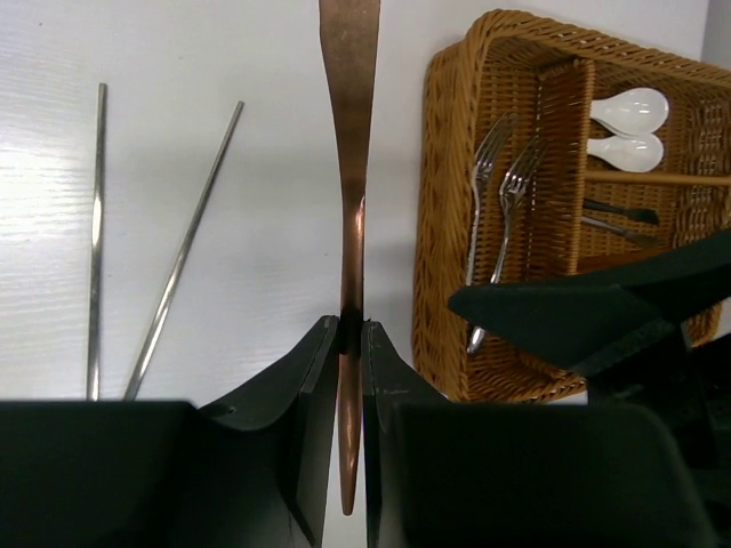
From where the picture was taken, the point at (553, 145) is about 0.369 metres away.
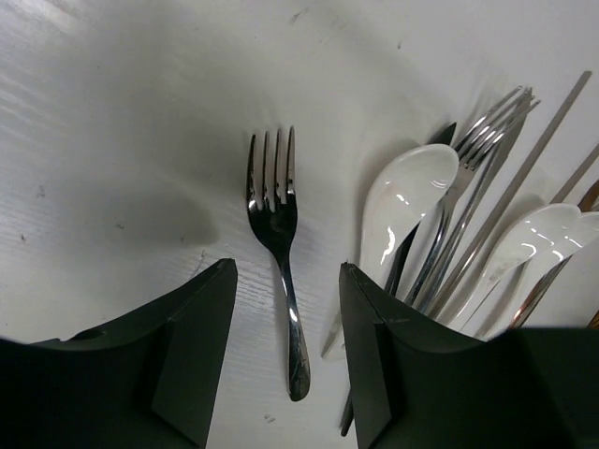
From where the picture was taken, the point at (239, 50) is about 0.132 metres away.
